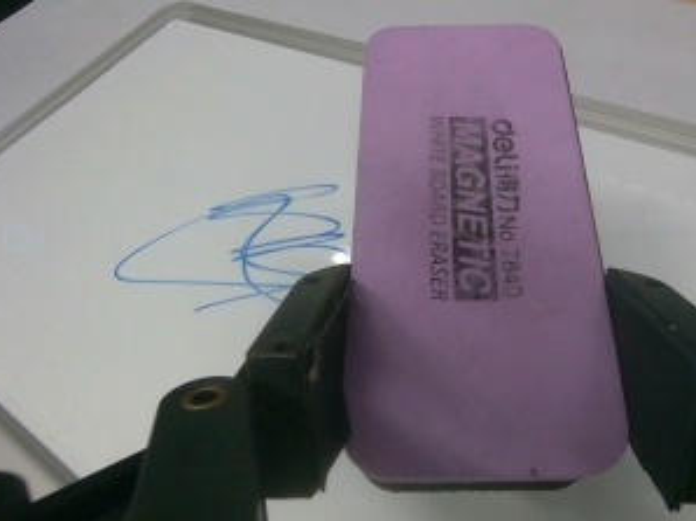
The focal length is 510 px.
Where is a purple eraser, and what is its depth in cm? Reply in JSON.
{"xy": [484, 393], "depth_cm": 8.7}
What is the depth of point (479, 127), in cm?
11.6
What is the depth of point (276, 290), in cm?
21.3
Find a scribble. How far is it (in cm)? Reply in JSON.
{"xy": [290, 232], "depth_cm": 22.8}
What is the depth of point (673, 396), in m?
0.074
